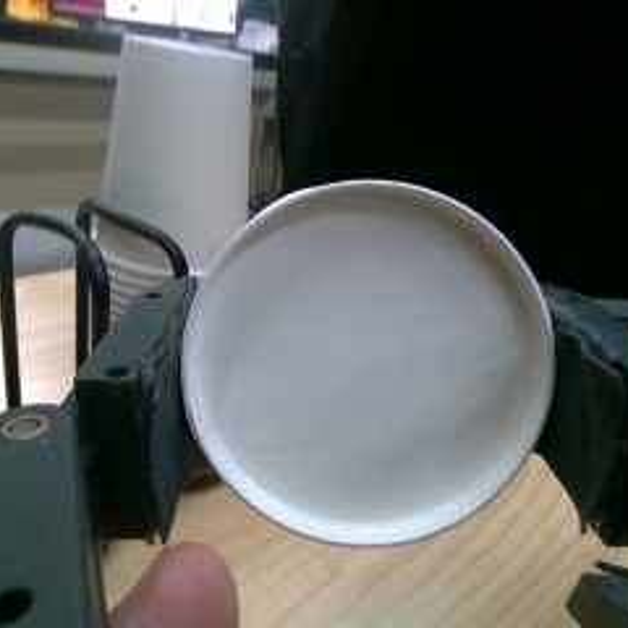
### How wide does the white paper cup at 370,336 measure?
59 millimeters

